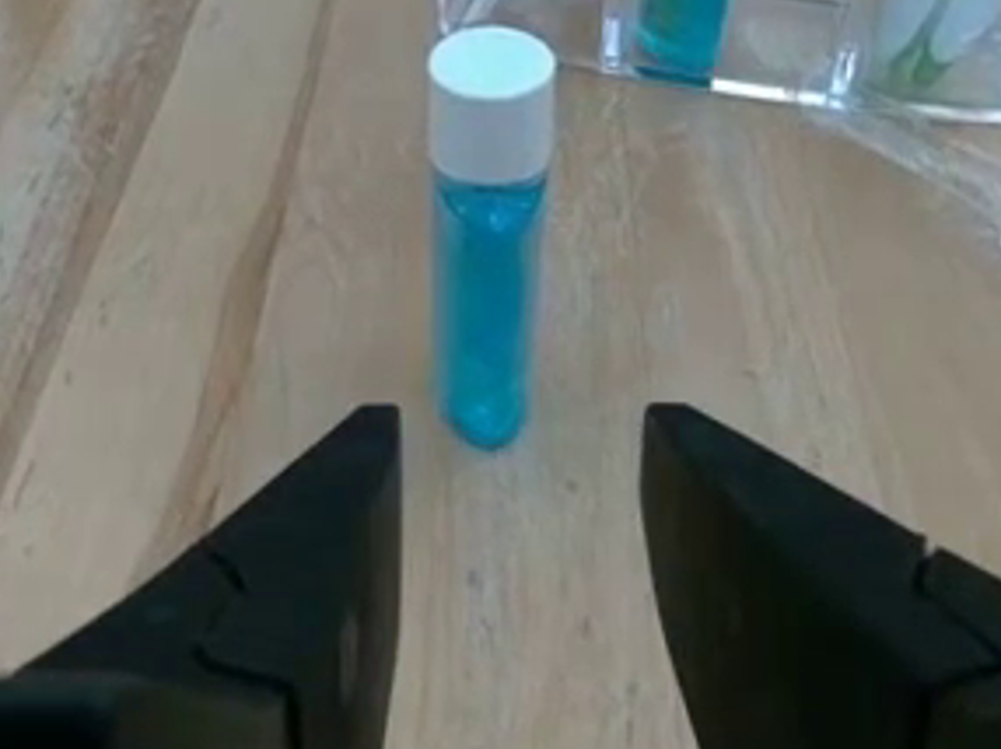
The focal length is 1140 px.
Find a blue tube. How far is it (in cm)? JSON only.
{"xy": [488, 215], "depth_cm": 20.1}
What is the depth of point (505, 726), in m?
0.199
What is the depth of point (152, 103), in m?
0.342
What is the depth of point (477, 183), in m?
0.197
